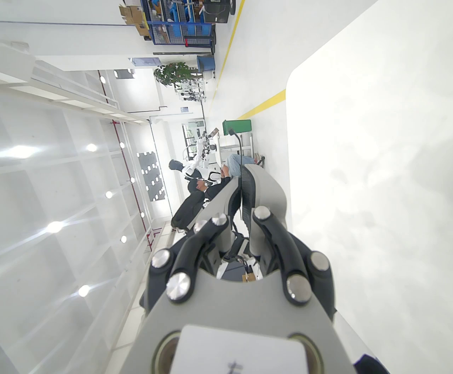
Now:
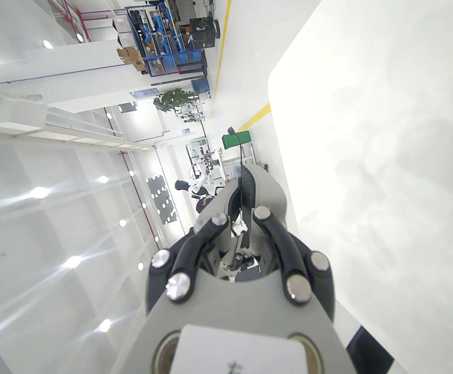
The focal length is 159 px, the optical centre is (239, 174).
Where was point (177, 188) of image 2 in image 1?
[170, 168]
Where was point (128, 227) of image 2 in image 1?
[115, 200]
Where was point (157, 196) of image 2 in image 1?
[147, 172]
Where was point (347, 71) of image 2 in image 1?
[370, 90]
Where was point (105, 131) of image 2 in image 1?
[97, 96]
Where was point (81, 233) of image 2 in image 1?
[65, 199]
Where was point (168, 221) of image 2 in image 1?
[156, 198]
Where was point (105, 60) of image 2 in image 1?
[106, 17]
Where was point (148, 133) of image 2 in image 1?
[144, 105]
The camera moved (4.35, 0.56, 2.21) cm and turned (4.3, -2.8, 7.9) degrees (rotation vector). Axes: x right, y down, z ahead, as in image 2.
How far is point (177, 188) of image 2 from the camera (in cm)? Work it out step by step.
In image 1: (170, 168)
Lens distortion: small
With the camera's turn undone = (170, 168) rotated by (-4.3, 2.8, -7.9) degrees = (180, 189)
Parallax in x = 180 - 177 = 3 px, too small to triangulate
Depth by eye: about 273.2 cm
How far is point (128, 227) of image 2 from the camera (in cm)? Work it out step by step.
In image 1: (115, 200)
Lens distortion: small
With the camera's turn undone = (115, 200) rotated by (-4.3, 2.8, -7.9) degrees = (130, 227)
Parallax in x = 130 - 128 = 2 px, too small to triangulate
Depth by eye: about 620.8 cm
